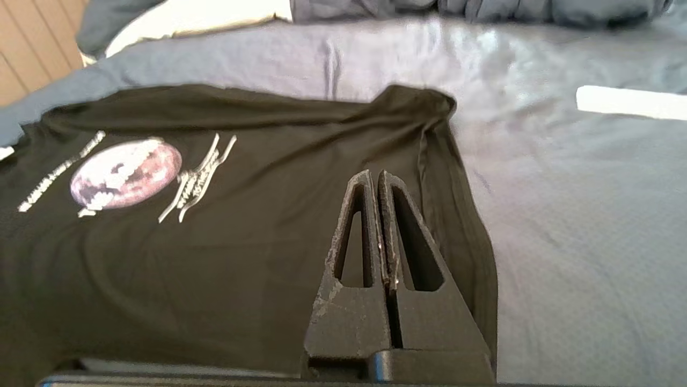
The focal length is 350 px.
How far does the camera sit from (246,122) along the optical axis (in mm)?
442

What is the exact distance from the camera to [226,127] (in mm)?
445
